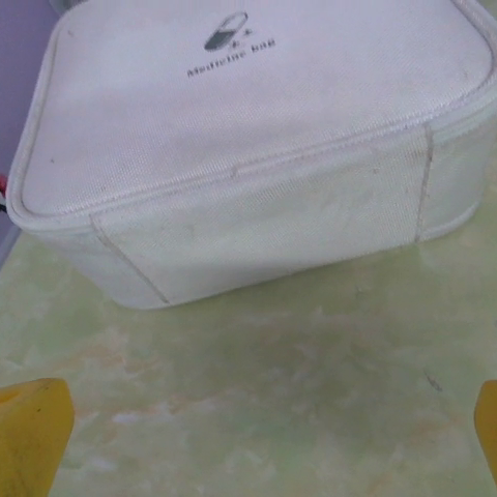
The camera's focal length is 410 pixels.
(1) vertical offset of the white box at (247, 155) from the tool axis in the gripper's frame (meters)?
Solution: 0.020 m up
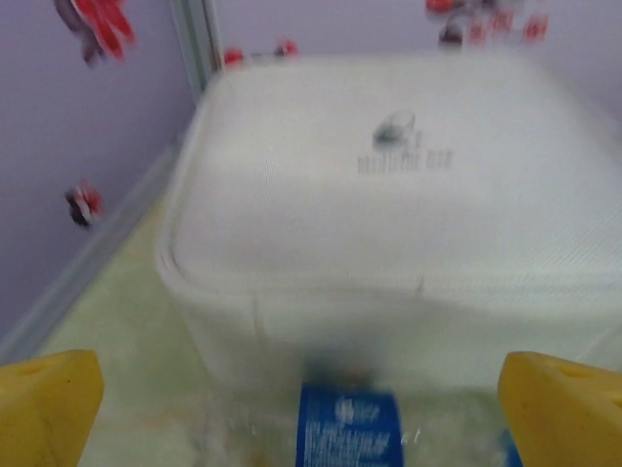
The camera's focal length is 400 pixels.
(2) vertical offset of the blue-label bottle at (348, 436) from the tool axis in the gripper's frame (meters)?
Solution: 0.077 m down
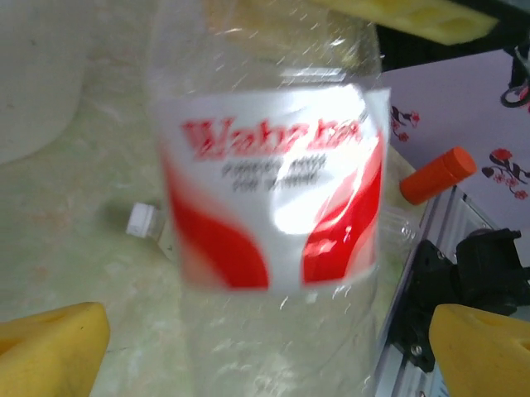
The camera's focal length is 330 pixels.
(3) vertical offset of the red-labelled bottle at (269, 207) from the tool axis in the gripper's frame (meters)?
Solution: 0.035 m up
